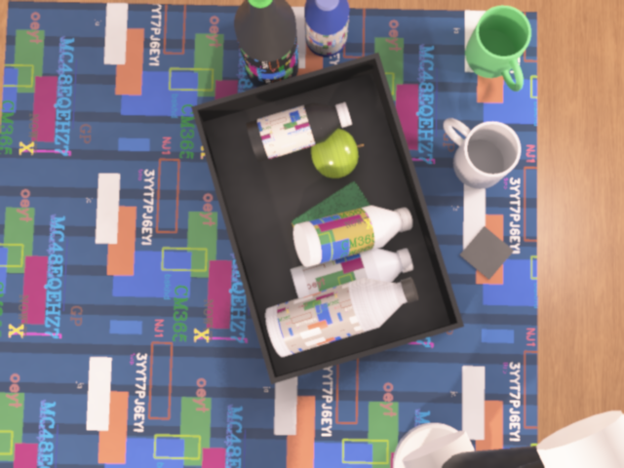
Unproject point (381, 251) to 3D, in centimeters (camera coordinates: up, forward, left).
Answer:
(-2.3, 128.7, -9.2)

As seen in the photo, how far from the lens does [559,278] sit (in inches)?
83.46

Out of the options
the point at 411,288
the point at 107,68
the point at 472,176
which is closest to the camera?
the point at 411,288

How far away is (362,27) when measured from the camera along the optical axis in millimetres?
1374

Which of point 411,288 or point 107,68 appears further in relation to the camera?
point 107,68

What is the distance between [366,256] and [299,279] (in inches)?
3.61

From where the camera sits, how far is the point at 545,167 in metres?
2.147

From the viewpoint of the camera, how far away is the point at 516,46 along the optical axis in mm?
1352

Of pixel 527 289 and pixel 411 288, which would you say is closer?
pixel 411 288

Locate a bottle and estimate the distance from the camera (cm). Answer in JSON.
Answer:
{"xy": [295, 129], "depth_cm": 125.1}

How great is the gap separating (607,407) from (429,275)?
3.111 ft

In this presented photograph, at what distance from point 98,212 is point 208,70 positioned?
25.0 centimetres

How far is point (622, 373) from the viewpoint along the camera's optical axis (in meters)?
2.097

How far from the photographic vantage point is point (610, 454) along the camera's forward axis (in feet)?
2.717

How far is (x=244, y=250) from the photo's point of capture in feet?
4.388

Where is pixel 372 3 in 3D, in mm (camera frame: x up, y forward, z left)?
(520, 2189, -138)

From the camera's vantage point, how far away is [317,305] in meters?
1.209

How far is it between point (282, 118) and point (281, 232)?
16.9 centimetres
